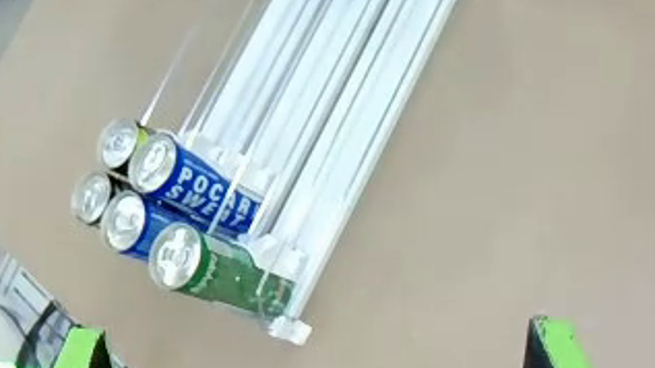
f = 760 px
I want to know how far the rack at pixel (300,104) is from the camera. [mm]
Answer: The rack at pixel (300,104) sits about 736 mm away.
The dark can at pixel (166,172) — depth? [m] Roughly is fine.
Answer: Maybe 0.60 m.
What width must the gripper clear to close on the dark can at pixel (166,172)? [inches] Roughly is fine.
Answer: Roughly 2 in.
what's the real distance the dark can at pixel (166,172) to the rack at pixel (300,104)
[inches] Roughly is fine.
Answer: Best guess: 7 in.
